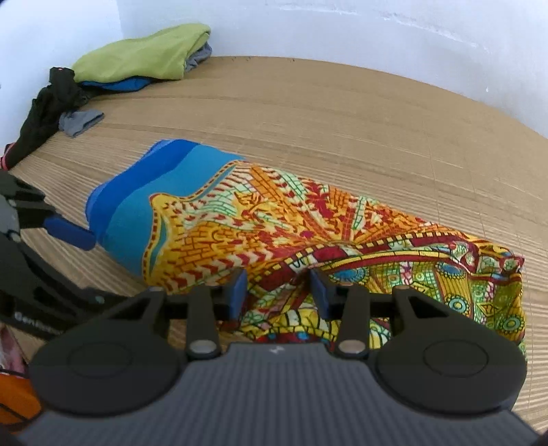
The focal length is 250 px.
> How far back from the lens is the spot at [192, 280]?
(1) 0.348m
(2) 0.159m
(2) 0.159m
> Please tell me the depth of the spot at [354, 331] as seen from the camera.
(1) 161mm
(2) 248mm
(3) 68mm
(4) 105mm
(3) 68mm
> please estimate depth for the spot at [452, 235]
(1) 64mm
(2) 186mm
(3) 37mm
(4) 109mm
(2) 186mm
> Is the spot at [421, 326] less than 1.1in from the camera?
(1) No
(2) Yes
(1) No
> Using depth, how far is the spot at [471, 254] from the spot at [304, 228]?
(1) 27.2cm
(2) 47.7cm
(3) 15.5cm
(3) 15.5cm
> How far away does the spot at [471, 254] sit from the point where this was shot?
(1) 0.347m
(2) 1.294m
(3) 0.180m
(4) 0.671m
(3) 0.180m
